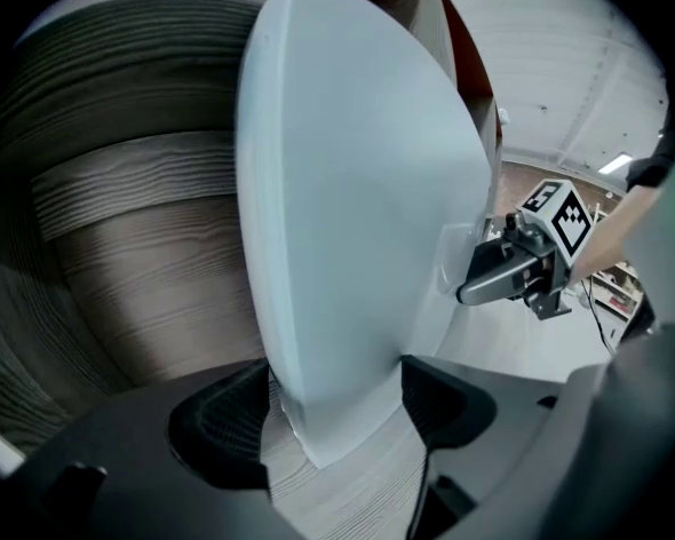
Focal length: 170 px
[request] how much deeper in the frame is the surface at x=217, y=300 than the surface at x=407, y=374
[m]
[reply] 0.086 m
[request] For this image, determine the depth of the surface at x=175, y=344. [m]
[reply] 0.134 m
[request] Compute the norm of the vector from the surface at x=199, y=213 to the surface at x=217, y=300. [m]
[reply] 0.089 m
